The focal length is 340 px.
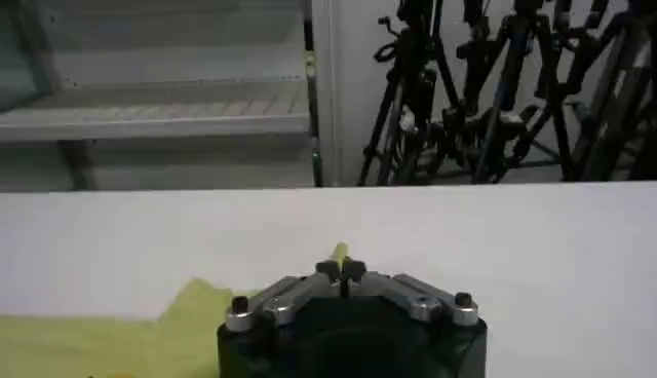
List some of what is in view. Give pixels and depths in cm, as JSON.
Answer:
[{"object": "fabric", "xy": [114, 334], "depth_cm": 21.6}]

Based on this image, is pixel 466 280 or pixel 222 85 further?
pixel 222 85

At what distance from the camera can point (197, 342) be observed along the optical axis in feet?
0.68

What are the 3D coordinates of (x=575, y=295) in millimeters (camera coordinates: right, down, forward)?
(163, 67, 226)

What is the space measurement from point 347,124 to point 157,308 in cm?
109.4

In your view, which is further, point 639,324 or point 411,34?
point 411,34

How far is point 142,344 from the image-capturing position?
8.18 inches

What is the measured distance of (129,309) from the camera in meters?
0.23

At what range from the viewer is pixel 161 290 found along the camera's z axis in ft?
0.81

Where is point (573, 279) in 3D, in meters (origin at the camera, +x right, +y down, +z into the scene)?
(0.170, 0.059, 0.237)

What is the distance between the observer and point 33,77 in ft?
3.50

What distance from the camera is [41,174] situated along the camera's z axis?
4.098 ft

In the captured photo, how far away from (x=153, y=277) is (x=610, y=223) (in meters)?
0.38

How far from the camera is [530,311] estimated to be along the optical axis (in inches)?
8.50

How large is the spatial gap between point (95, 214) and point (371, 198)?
28.0 cm

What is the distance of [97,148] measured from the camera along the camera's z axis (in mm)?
1218

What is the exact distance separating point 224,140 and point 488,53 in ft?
2.80

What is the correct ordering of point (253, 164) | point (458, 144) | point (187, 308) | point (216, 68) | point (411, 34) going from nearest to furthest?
point (187, 308) → point (411, 34) → point (458, 144) → point (216, 68) → point (253, 164)
